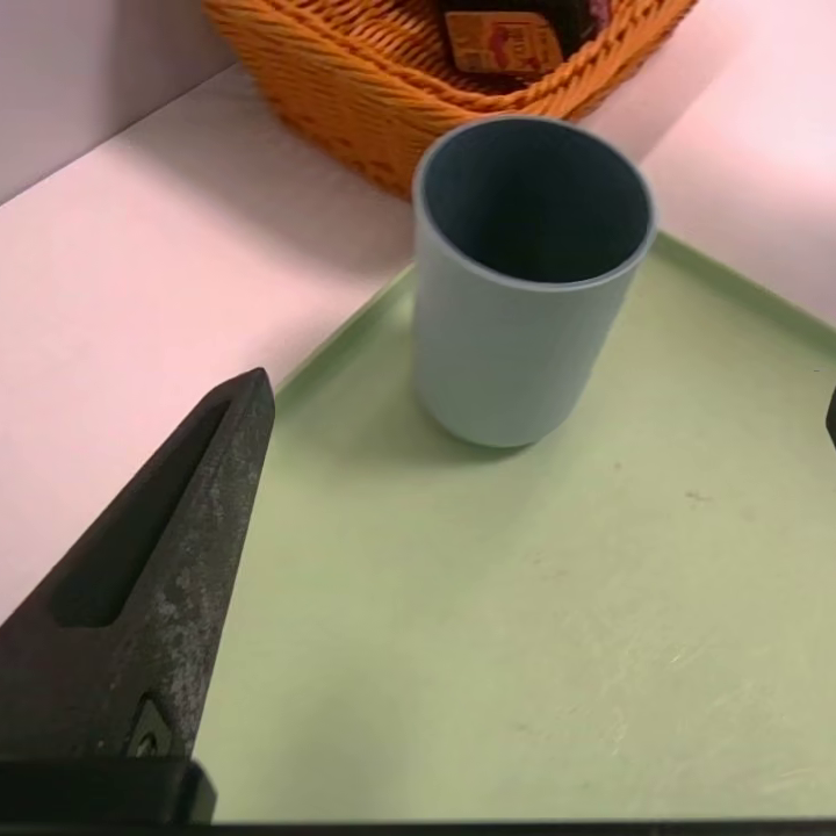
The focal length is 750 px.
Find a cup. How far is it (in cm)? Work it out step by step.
Location: (537, 228)
Edges: (534, 117), (534, 441)
Apparent size = 441 - 117 = 324 px
Real size: about 11.3 cm
Distance = focal length * real size / apparent size = 750 * 11.3 / 324 = 26.2 cm
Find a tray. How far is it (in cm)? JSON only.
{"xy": [573, 628], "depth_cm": 26.1}
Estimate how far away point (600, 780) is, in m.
0.23
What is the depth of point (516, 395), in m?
0.25
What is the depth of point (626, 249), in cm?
23.1
